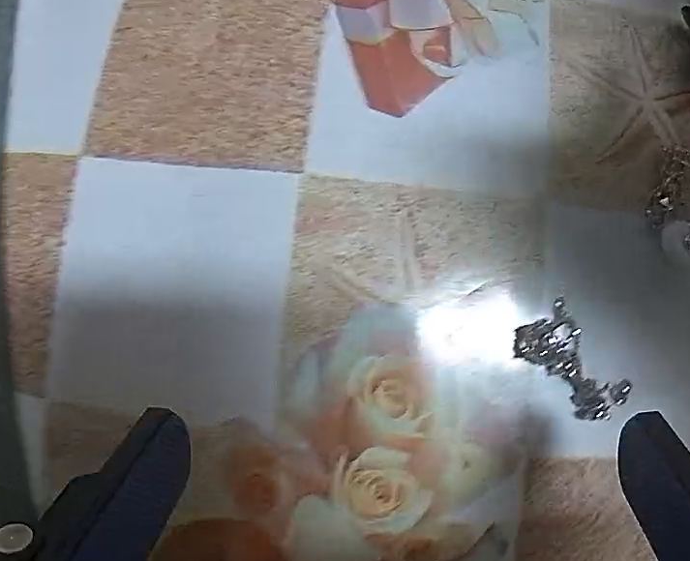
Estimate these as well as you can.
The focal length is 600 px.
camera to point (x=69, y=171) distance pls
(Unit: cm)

Close to 15.2 cm.

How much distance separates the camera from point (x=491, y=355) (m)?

I'd say 0.145 m.

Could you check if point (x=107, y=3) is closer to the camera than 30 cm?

Yep.

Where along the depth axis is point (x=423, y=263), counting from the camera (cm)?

About 14.8 cm.

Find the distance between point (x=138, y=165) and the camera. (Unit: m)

About 0.152 m.

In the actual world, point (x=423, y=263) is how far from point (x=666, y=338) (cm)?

7.0 cm

